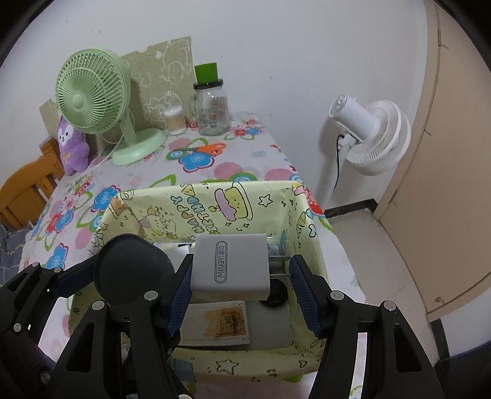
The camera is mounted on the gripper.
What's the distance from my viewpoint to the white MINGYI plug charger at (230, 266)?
10.4 cm
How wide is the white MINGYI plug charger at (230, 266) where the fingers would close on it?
4.4 cm
